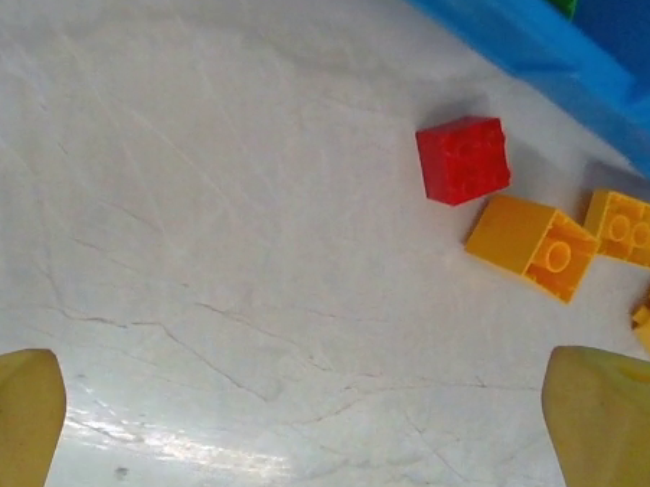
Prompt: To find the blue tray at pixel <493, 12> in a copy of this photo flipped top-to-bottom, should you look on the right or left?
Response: Right

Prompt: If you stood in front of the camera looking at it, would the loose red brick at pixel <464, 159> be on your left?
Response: Yes

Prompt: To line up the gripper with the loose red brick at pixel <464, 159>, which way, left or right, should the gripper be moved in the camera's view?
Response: Right

